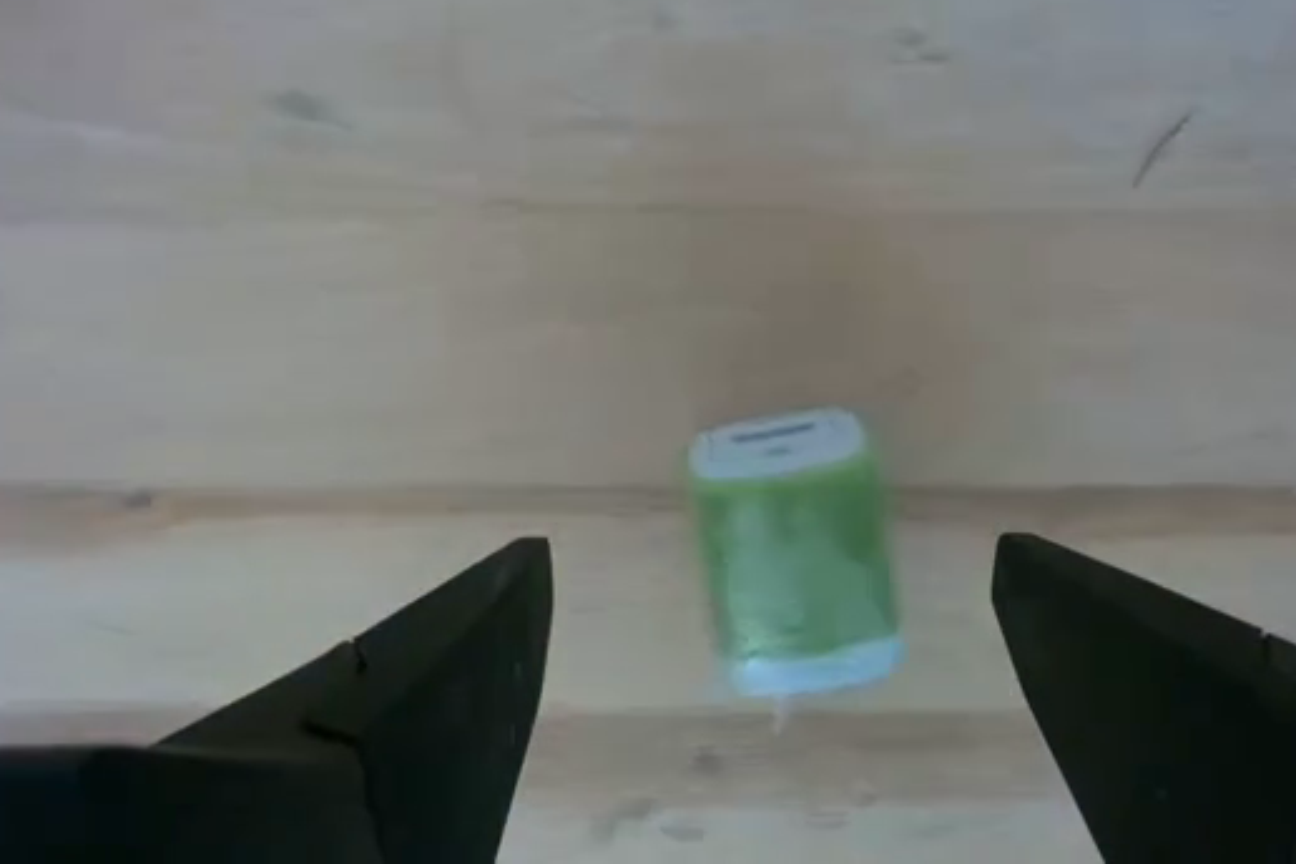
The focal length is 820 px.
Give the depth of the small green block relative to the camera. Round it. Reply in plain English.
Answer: Its depth is about 0.13 m.
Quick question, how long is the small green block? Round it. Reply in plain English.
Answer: Estimated 0.05 m.
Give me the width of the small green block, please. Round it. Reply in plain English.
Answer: I'd say 0.03 m.
